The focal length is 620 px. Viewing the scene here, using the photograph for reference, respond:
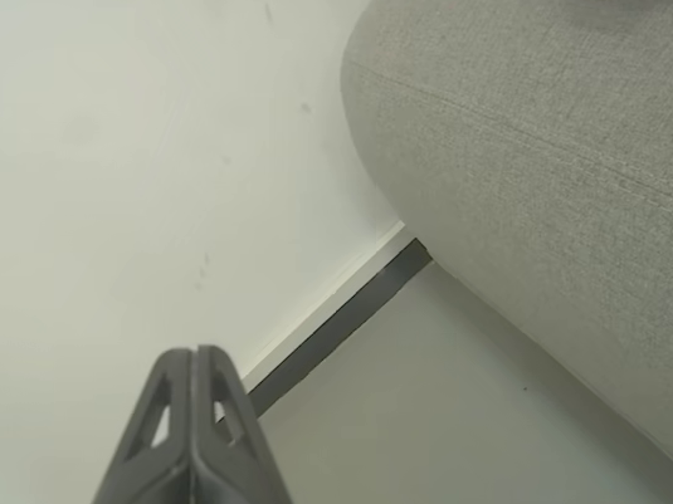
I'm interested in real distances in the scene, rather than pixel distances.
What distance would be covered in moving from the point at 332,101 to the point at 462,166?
0.321 m

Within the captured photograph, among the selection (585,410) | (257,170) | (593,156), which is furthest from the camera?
(257,170)

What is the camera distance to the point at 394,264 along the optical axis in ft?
2.558

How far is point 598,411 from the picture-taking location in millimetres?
563

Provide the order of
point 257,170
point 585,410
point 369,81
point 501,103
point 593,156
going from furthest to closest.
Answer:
point 257,170
point 585,410
point 369,81
point 501,103
point 593,156

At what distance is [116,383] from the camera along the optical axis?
0.704 metres

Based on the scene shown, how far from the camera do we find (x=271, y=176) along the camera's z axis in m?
0.685

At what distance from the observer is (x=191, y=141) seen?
63.8 cm

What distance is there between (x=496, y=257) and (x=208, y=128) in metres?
0.355

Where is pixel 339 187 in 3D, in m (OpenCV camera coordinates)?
(0.000, -0.070, 0.721)

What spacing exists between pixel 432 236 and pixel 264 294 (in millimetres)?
272

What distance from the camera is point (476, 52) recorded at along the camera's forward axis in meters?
0.378

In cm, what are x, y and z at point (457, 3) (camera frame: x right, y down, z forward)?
(6.8, -14.5, 41.1)

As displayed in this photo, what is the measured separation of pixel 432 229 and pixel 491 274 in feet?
0.266

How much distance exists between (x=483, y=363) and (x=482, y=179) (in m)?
0.342

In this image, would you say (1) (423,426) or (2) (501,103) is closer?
(2) (501,103)

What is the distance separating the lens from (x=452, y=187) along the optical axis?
16.13 inches

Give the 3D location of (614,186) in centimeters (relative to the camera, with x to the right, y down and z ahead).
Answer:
(11.2, -2.5, 28.5)

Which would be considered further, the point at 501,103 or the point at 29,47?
the point at 29,47

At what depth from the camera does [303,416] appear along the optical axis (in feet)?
2.505

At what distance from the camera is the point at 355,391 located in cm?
74.3

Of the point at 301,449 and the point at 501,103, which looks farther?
the point at 301,449

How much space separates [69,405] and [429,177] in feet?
1.674
